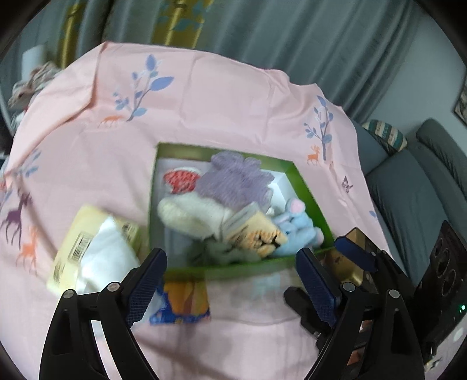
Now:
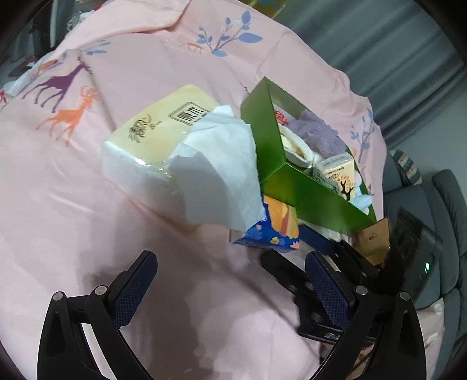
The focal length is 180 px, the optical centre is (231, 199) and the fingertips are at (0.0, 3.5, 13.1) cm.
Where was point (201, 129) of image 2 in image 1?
[87, 262]
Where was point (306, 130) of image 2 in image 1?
[208, 189]
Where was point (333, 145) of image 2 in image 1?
[244, 191]
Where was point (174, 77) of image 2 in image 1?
[90, 175]
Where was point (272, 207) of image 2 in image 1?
[173, 293]
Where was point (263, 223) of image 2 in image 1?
[163, 311]
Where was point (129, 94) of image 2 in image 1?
[58, 216]
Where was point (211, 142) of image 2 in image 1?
[95, 270]
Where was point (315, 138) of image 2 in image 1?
[218, 196]
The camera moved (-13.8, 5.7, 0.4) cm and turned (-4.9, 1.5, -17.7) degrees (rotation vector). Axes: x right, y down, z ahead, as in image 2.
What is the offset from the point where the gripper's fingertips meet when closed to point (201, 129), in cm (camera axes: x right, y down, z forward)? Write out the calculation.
In image 1: (87, 262)
Lens distortion: too large to triangulate
Depth by eye ≈ 12.6 cm
Right of the camera ≈ -2.2 cm
Down from the camera ≈ -5.2 cm
Offset = (right, down, depth) − fingertips = (-2.2, -5.2, 12.6) − (0.0, 3.5, 13.1) = (-2.2, -8.7, -0.5) cm
Between the fingers? no
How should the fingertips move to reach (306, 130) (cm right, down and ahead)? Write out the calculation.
In image 1: (208, 189)
Lens distortion: too large to triangulate
Depth by eye ≈ 23.1 cm
Right of the camera ≈ 10.9 cm
Down from the camera ≈ -10.0 cm
Offset = (right, down, depth) − fingertips = (10.9, -10.0, 23.1) − (0.0, 3.5, 13.1) = (10.9, -13.5, 10.0) cm
Between the fingers? no
